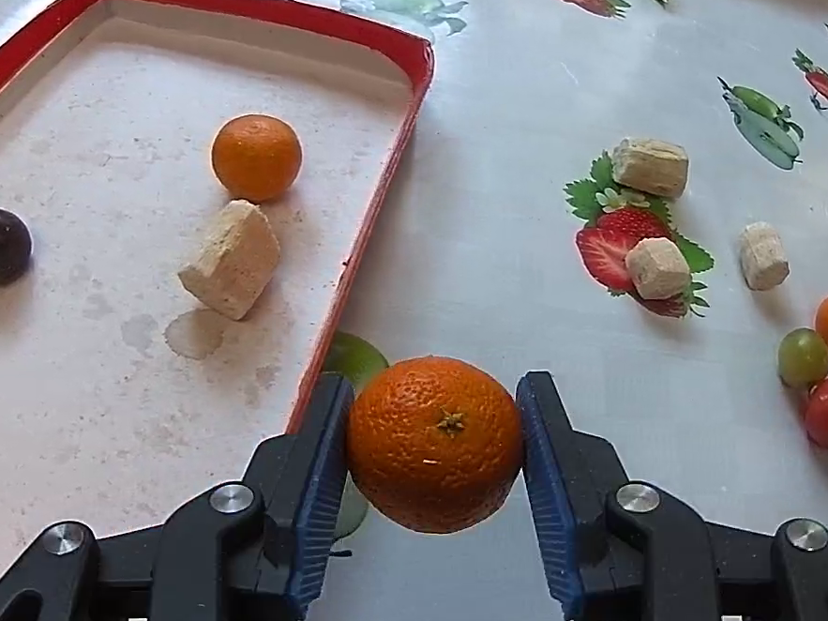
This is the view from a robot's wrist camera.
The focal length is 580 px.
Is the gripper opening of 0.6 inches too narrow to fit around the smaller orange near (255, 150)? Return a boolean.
true
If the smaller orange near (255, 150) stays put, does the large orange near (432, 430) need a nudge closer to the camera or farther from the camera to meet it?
farther
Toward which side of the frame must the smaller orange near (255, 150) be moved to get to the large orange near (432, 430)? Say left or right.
right
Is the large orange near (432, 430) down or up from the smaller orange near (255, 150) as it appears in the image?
down
